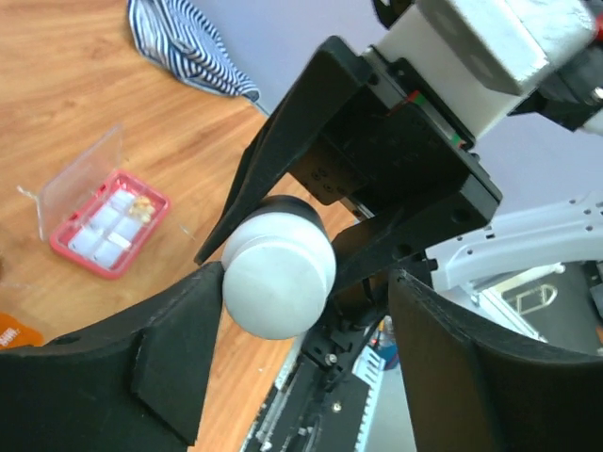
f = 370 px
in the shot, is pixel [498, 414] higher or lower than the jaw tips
Lower.

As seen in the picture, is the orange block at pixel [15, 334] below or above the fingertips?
Below.

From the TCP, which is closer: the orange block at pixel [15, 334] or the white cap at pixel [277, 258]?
The white cap.

